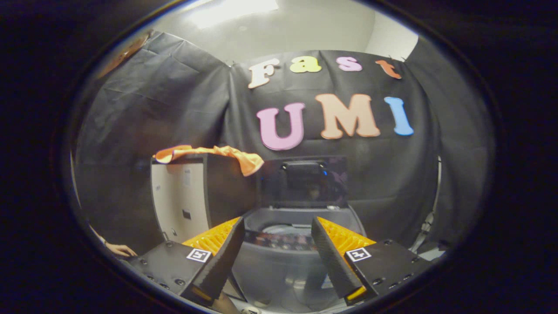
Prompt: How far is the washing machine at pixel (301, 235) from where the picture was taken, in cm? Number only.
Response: 31.1

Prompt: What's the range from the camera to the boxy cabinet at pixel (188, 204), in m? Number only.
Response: 0.321

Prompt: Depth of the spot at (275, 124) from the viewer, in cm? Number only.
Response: 79.8

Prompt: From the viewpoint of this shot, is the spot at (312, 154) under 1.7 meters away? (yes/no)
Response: yes

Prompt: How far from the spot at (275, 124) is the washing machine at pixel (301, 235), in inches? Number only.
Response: 26.7

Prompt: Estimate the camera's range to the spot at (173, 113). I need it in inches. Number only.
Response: 23.8

